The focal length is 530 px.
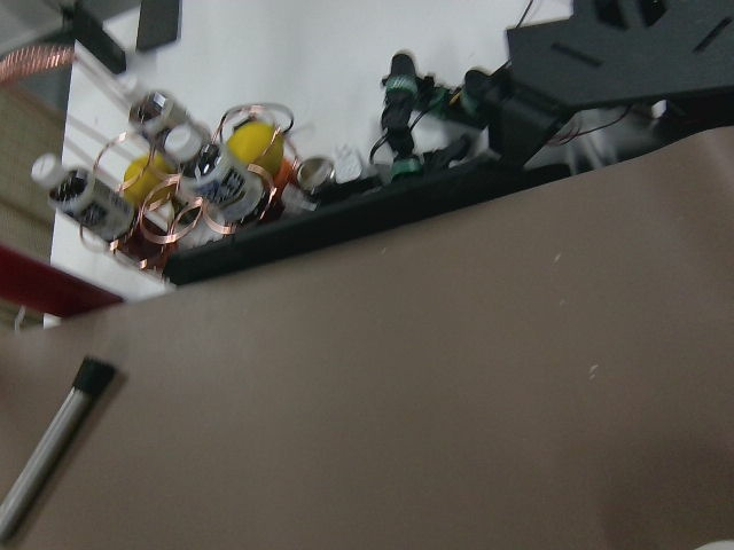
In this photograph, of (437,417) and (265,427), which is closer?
(437,417)

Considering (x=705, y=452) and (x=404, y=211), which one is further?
(x=404, y=211)

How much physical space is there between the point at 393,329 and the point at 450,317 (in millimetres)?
52

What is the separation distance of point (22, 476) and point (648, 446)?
57.0cm

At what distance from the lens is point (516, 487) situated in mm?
414

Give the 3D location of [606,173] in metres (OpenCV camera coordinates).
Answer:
(0.218, -0.096, 0.487)

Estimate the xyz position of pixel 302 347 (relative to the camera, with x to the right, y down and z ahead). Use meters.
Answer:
(-0.062, 0.067, 0.510)

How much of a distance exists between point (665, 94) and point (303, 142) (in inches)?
15.35

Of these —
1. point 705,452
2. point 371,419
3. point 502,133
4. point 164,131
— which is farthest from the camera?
point 164,131

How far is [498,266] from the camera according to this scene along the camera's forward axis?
484 millimetres

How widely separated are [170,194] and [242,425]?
0.976 feet

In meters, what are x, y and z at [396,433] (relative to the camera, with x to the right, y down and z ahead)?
(0.024, 0.133, 0.455)

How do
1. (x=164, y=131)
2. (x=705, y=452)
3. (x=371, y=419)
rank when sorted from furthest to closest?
1. (x=164, y=131)
2. (x=371, y=419)
3. (x=705, y=452)

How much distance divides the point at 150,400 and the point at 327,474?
0.666 ft

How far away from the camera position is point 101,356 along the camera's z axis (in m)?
0.574

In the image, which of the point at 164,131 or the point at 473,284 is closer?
the point at 473,284

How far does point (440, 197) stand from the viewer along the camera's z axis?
0.517 metres

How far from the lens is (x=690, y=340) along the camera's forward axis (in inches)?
16.50

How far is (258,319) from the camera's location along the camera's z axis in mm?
534

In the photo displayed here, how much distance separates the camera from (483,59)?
0.637 metres

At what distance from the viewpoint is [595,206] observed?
18.88 inches

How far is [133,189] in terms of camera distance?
2.042ft

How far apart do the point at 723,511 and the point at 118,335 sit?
0.567 m
